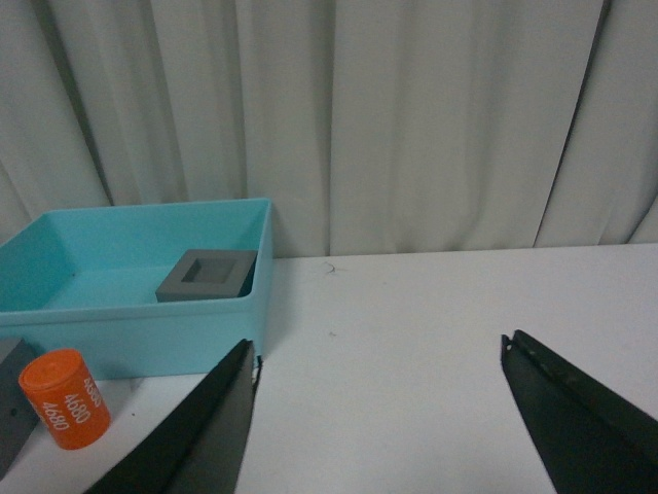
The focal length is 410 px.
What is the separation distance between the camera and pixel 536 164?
0.544 m

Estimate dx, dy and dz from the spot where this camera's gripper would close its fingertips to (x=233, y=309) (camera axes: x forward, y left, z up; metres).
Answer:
(0.284, 0.098, -0.031)

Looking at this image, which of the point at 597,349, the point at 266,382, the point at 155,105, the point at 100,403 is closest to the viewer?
the point at 100,403

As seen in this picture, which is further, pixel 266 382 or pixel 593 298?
pixel 593 298

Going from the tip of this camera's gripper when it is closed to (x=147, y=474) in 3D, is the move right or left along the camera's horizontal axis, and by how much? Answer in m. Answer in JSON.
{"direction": "left", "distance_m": 0.035}

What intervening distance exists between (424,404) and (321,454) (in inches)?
4.36

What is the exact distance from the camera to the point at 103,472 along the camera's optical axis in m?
0.343

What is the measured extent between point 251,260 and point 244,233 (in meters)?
0.135

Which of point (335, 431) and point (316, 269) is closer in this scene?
point (335, 431)

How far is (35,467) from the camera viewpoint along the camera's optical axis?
34.9cm

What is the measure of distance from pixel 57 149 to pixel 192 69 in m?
0.214

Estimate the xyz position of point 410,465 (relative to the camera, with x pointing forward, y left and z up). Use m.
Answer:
(0.343, -0.068, -0.181)

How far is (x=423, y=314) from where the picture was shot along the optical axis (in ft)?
1.679

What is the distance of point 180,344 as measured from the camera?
0.406 m

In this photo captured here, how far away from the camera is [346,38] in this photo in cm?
45.0

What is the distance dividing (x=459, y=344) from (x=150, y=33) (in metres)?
0.505

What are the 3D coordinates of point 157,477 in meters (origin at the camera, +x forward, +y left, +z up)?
(0.060, 0.026, -0.033)

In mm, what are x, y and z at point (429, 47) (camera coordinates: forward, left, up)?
(471, -115, 236)

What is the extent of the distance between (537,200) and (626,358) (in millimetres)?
236

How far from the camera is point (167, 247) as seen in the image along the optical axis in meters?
0.599

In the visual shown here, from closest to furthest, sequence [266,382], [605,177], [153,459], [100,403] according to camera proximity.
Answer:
1. [153,459]
2. [100,403]
3. [266,382]
4. [605,177]

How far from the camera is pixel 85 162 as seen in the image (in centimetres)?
54.1

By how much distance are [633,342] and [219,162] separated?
21.55 inches

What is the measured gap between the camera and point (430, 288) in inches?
21.84

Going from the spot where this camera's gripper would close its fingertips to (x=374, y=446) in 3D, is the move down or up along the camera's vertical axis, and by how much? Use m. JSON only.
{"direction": "down", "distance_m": 0.149}

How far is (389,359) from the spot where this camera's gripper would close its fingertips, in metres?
0.366

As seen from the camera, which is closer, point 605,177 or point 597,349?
point 597,349
